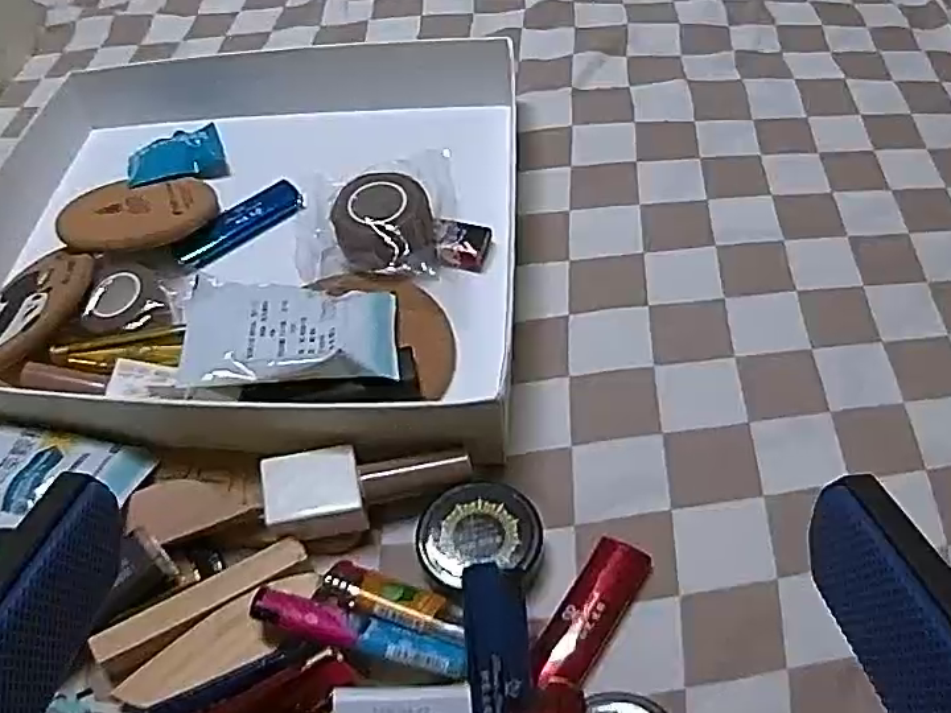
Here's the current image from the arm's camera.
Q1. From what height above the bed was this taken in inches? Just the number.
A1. 12.2

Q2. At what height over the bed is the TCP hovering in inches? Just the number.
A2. 7.5

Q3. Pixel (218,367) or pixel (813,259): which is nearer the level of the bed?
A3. pixel (813,259)

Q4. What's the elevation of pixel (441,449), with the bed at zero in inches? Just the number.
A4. 1.0

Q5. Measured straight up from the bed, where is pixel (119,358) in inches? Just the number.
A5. 1.3

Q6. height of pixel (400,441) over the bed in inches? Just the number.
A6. 1.2

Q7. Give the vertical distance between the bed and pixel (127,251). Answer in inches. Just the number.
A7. 1.2

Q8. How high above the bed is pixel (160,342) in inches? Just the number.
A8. 1.0

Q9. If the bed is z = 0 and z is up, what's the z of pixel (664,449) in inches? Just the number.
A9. 0.0

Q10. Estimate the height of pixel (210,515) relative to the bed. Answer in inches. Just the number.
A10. 1.0

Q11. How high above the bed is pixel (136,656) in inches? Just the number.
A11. 0.7

